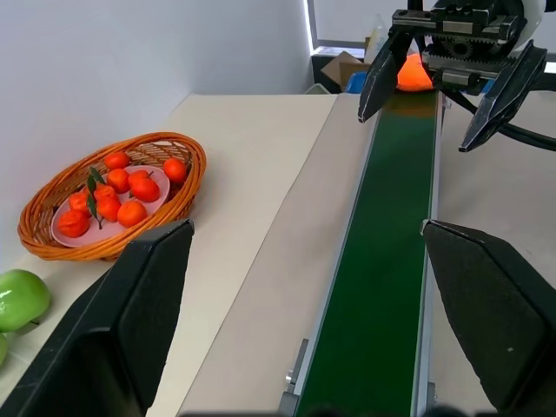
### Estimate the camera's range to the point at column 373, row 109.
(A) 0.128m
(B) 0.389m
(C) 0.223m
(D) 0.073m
(C) 0.223m

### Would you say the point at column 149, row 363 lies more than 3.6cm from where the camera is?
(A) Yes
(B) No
(A) Yes

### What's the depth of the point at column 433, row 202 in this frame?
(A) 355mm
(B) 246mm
(A) 355mm

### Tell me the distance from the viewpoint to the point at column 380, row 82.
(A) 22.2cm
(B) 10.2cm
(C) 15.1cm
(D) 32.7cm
(A) 22.2cm

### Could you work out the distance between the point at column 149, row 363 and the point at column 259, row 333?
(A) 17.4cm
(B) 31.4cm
(B) 31.4cm

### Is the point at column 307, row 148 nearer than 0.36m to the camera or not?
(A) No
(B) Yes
(A) No

